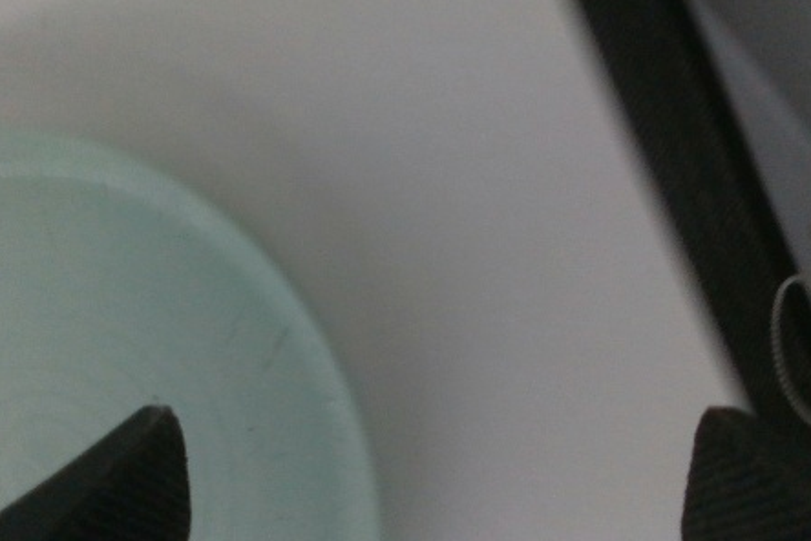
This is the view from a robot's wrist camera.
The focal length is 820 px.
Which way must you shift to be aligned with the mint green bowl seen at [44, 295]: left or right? left
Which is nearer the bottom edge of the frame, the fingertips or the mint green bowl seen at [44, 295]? the fingertips
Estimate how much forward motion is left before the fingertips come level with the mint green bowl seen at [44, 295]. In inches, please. 3.6
